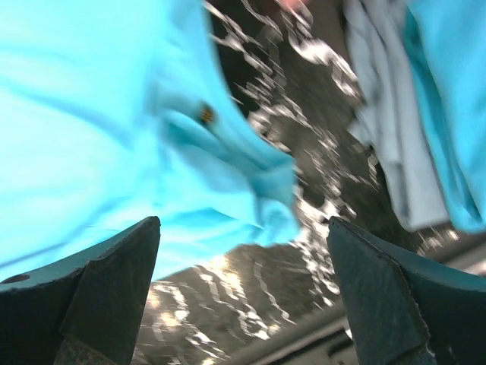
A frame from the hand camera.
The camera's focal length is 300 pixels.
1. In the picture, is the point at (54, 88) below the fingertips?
No.
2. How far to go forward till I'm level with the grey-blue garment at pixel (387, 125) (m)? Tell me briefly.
It's 0.117 m.
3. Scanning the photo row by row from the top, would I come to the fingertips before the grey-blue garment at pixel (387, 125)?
No.
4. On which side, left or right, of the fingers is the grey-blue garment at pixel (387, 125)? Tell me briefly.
For the grey-blue garment at pixel (387, 125), it's right.
